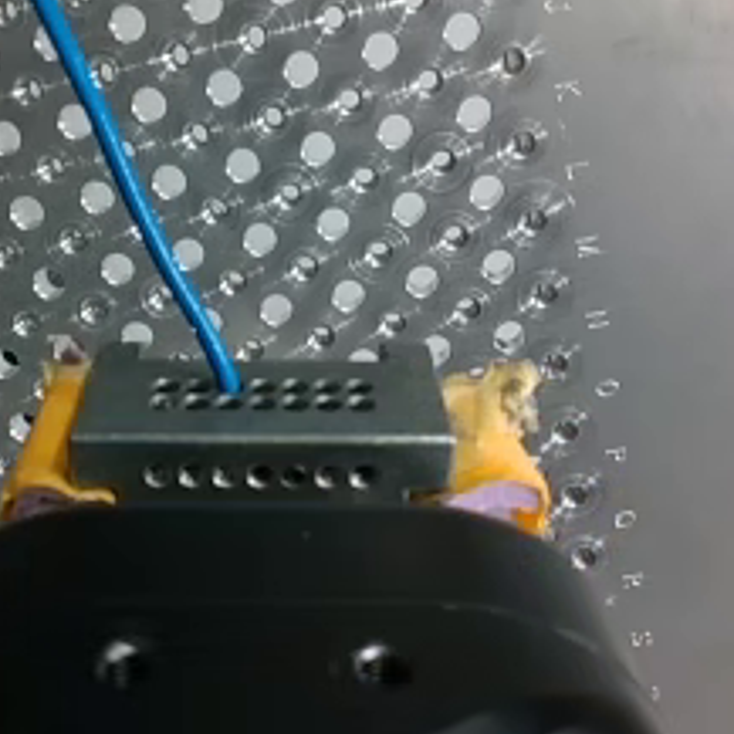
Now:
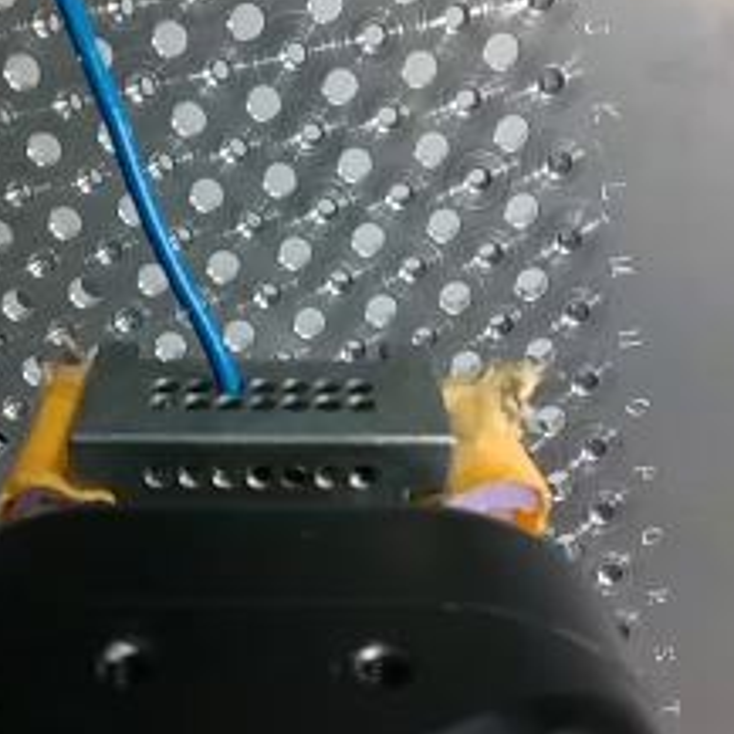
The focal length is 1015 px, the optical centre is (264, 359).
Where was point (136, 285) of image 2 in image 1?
[101, 275]
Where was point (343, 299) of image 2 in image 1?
[309, 285]
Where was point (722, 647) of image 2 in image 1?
[699, 629]
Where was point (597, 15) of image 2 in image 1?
out of view
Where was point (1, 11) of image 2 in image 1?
out of view
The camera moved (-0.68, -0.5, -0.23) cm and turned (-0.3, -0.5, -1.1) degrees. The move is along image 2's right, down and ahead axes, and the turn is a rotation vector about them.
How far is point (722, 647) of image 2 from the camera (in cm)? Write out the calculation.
Match in image 1: (699, 629)
Lens distortion: small
With the camera's turn undone = (699, 629) rotated by (0.3, 0.5, 1.1) degrees = (704, 633)
Disparity in x = 704 - 722 = -18 px
Pixels from centre = 704 - 264 = 440 px
Depth = (focal length × move right - pixels from centre × move ahead) / disparity = (1015 × (-0.68) - 440 × (-0.23)) / (-18) = (-690.2 - (-101.2)) / (-18) = -589 / (-18) = 32.7 cm
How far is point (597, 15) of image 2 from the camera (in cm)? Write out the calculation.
Match in image 1: out of view, so can't triangulate
Depth ≈ 27.1 cm
